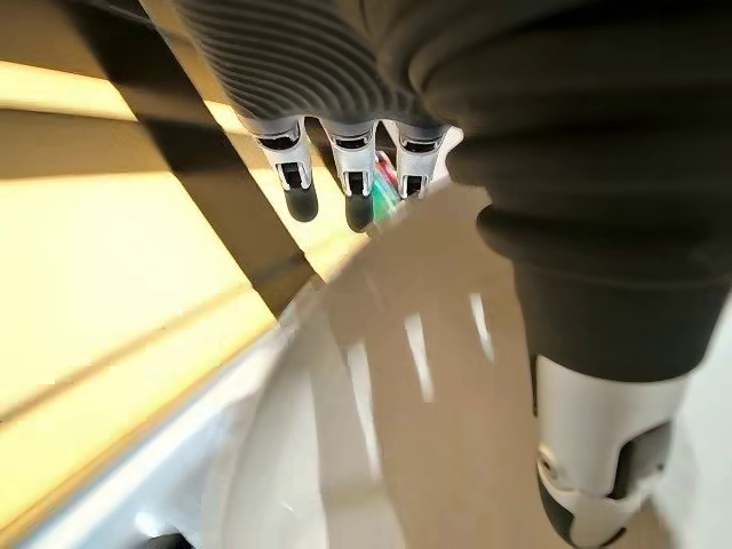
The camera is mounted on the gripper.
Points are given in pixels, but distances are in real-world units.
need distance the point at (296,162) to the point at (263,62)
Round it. 0.07 meters
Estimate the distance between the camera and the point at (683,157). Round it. 0.04 meters
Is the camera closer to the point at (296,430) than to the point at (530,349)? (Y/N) N
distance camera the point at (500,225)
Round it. 0.06 meters
